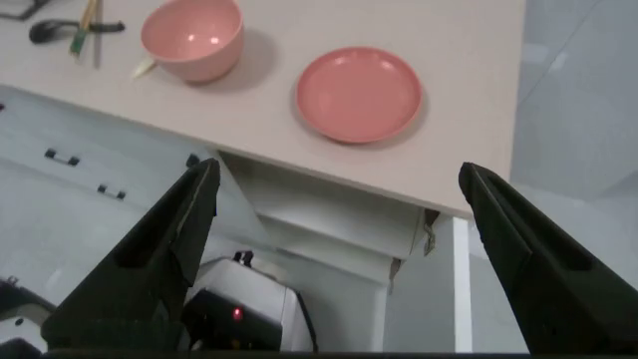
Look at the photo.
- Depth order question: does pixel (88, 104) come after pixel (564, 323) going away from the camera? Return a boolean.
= true
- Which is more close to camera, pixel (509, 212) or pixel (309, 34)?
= pixel (509, 212)
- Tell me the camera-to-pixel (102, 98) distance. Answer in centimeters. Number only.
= 50.3
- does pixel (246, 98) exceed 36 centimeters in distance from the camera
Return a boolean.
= true
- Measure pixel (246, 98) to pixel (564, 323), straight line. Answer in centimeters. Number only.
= 47.3
